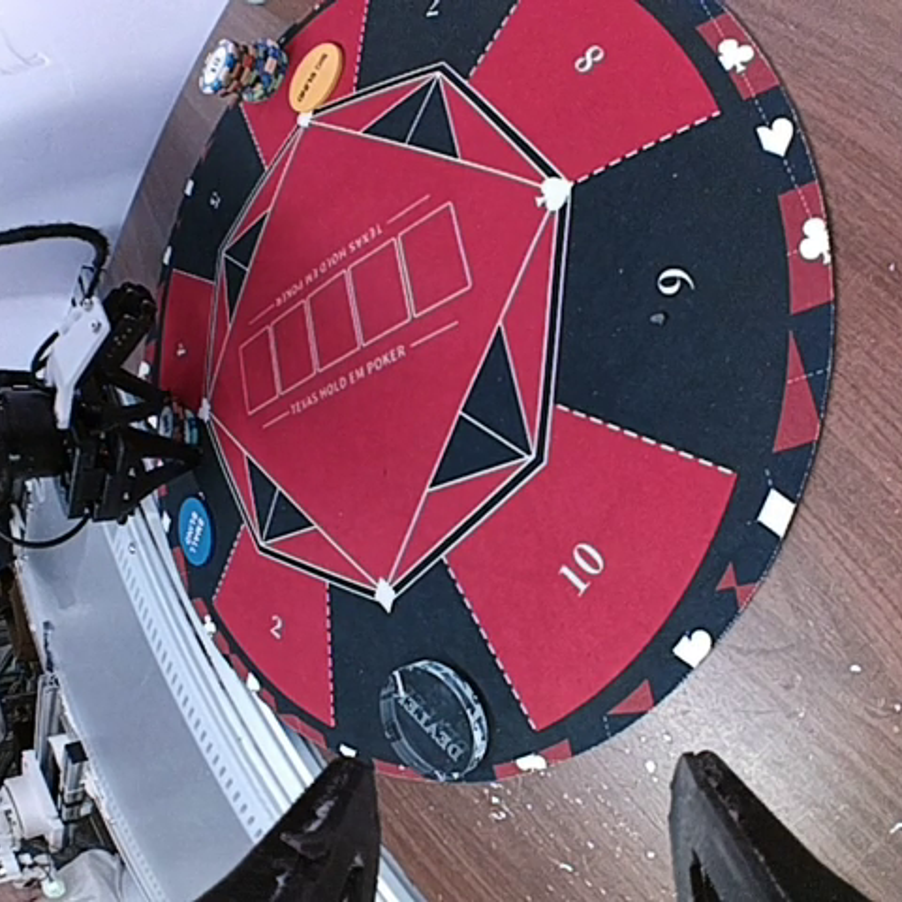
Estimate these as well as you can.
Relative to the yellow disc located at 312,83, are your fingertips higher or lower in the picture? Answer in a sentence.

In the picture, the fingertips appear lower than the yellow disc located at 312,83.

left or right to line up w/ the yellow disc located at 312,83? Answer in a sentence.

In the photo, the yellow disc located at 312,83 is found to the left of the gripper.

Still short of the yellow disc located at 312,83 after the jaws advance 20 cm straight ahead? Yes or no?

Yes.

